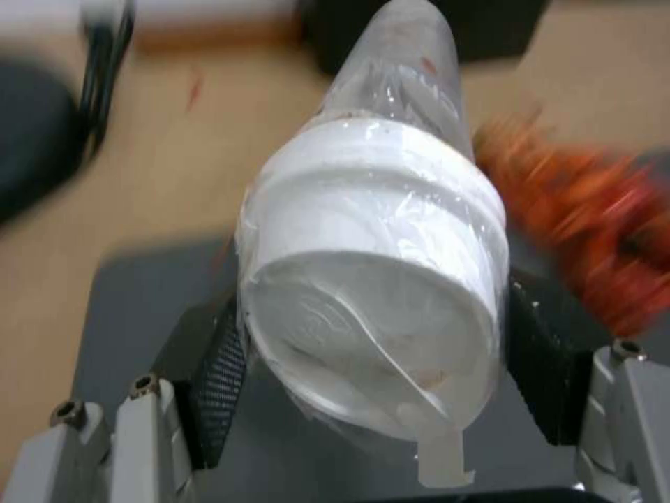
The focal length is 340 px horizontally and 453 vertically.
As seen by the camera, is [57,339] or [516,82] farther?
[516,82]

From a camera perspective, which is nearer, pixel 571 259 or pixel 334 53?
pixel 571 259

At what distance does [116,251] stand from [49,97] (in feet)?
0.30

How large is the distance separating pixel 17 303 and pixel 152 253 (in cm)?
6.3

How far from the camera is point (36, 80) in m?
0.21

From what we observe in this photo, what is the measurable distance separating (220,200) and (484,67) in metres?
0.22

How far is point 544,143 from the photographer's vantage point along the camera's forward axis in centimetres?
22.1

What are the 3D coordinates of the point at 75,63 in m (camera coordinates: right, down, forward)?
(-0.169, -0.094, 0.221)

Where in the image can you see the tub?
(377, 280)

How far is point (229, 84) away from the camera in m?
0.25

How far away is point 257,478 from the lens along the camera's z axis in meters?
0.13

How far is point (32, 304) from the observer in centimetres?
16.5

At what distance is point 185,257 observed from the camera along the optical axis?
6.98 inches

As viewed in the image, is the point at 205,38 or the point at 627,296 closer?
the point at 627,296

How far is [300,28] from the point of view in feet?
0.93

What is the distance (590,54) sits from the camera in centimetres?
27.7

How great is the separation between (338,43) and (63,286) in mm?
217

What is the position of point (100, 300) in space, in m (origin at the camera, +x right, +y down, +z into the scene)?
(-0.114, 0.016, 0.166)
